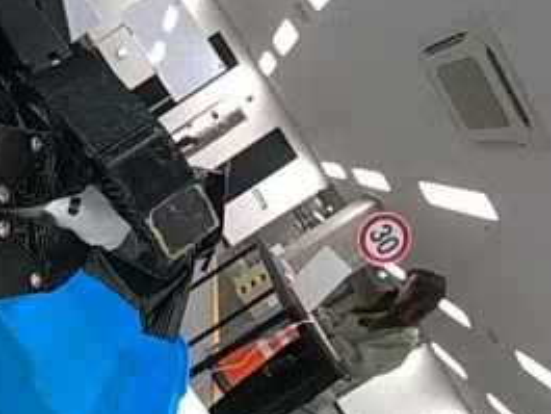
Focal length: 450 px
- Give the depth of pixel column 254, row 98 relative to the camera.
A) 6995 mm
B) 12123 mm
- A)
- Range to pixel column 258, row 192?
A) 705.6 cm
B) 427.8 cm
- A)
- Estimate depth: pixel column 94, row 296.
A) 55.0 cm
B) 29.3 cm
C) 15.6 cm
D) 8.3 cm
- A)
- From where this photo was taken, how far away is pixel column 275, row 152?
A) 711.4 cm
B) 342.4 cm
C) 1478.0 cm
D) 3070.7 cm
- A)
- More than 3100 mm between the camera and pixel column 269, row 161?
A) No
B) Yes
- B)
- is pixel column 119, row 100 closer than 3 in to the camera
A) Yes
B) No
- B)
